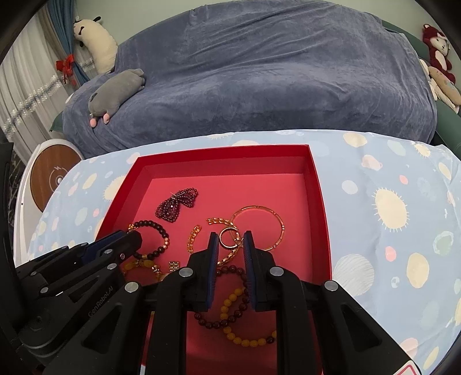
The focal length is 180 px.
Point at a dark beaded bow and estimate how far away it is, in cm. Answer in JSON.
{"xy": [167, 211], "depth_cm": 22.2}
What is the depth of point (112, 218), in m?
0.191
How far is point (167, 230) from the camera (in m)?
0.212
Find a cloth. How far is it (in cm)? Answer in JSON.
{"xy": [253, 64], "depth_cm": 74.3}
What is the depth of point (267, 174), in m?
0.234
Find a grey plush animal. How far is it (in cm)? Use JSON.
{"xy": [106, 100], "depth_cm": 72.5}
